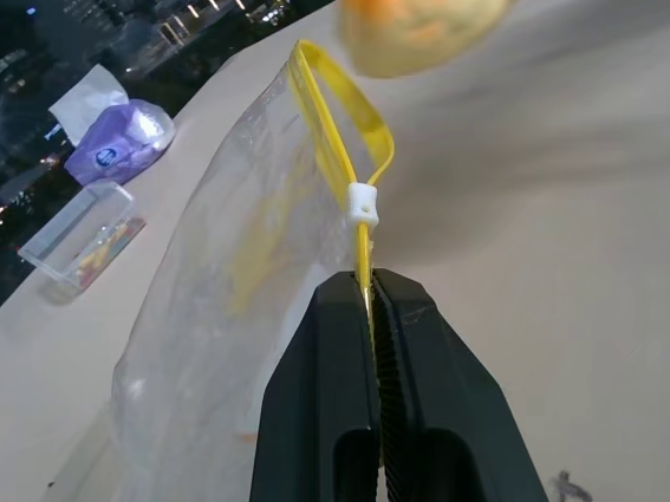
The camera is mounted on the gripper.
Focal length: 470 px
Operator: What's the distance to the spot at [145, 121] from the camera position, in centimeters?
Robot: 58
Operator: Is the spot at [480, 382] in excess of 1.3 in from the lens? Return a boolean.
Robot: true
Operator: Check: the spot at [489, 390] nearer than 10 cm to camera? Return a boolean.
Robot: true
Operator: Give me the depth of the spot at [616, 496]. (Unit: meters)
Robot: 0.11
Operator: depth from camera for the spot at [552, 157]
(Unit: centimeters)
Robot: 19
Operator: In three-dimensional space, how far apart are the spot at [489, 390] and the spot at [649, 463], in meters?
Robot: 0.07
